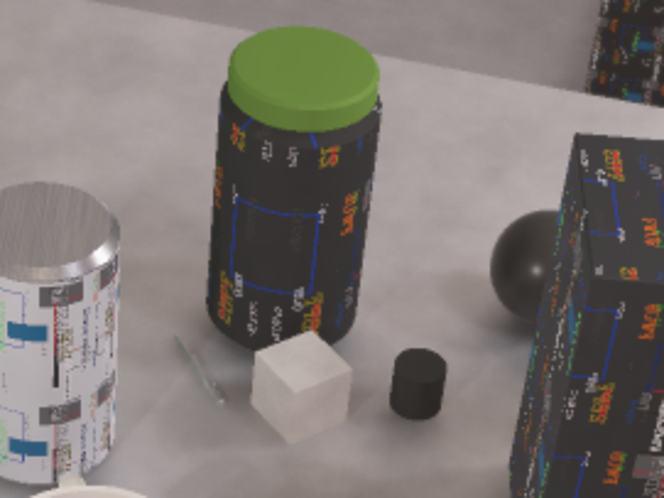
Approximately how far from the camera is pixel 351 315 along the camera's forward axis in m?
0.970

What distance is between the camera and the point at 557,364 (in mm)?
800

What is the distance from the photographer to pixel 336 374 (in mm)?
911

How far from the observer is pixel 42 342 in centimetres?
82.7
